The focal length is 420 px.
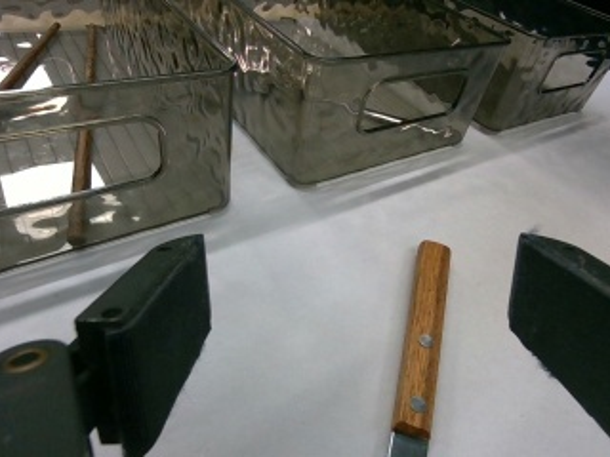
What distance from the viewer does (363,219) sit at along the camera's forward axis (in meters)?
0.230

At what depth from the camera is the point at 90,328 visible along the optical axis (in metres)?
0.063

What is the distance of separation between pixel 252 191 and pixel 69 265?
0.096 m

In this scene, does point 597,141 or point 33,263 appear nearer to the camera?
point 33,263

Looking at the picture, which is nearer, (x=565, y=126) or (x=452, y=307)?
(x=452, y=307)

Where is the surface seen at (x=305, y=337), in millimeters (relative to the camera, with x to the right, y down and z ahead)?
(1, 45, 171)

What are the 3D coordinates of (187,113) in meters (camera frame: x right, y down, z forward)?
(-0.047, -0.047, 0.170)

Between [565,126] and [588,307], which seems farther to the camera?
[565,126]

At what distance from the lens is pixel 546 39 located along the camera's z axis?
271 millimetres

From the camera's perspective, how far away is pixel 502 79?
0.978 feet

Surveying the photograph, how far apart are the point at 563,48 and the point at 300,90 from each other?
0.220 meters

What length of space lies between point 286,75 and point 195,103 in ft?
0.192

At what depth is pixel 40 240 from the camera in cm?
17.2

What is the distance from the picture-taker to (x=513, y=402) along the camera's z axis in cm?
16.0

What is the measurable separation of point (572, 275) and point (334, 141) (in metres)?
0.164

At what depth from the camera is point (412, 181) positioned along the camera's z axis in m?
0.262

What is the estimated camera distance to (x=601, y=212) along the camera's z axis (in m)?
0.266

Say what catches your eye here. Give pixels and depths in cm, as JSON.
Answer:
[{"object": "wooden-handled knife", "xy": [422, 334], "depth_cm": 16.7}]
